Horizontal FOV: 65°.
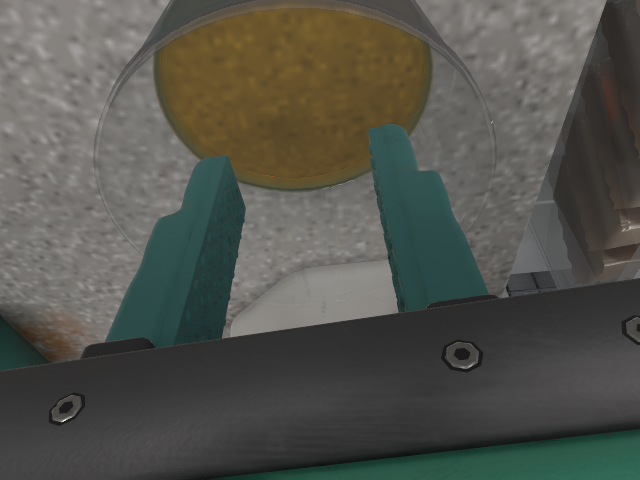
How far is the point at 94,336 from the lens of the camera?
31.9 cm

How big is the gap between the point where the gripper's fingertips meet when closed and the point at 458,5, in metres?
0.081

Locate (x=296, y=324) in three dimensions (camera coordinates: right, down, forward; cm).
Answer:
(-1.2, 4.3, 25.6)

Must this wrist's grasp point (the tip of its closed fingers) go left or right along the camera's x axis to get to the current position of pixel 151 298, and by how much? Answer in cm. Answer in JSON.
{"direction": "left", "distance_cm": 2.8}

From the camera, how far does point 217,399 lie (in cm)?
6.1

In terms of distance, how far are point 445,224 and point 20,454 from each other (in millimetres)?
79

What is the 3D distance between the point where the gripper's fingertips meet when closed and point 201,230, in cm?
4.5

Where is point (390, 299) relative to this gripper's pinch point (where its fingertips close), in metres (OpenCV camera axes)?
(0.041, 0.052, 0.106)

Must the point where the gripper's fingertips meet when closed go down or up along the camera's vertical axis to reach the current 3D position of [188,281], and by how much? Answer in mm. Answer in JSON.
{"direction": "down", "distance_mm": 30}

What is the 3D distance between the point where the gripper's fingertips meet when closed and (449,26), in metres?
0.078

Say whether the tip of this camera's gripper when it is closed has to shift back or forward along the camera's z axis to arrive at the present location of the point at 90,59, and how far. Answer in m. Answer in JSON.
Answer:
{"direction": "forward", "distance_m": 0.027}

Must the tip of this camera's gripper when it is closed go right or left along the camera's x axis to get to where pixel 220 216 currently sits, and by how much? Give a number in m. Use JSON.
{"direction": "left", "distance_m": 0.021}

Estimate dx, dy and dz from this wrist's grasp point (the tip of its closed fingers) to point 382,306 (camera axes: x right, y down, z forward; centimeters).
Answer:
(3.7, 5.5, 10.4)

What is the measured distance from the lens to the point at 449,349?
60 millimetres

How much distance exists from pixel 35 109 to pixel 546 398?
20.4cm

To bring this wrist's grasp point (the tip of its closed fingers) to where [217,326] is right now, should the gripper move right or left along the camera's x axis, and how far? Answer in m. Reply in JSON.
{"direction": "left", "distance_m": 0.018}

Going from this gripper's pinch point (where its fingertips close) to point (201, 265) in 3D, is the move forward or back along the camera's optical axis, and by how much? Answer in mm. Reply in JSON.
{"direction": "back", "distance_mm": 41}

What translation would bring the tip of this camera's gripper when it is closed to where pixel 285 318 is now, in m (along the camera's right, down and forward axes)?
(-0.013, 0.062, 0.112)

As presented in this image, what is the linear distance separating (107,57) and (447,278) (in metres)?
0.151

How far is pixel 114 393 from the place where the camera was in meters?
0.065
